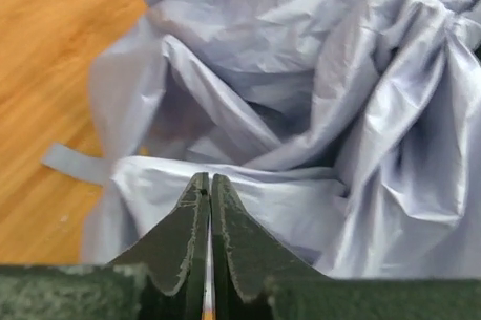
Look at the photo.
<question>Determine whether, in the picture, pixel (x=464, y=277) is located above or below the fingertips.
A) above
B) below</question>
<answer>B</answer>
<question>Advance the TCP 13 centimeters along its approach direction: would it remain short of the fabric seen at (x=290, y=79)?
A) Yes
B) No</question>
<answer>B</answer>
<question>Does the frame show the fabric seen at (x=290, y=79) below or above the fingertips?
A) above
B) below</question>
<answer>A</answer>
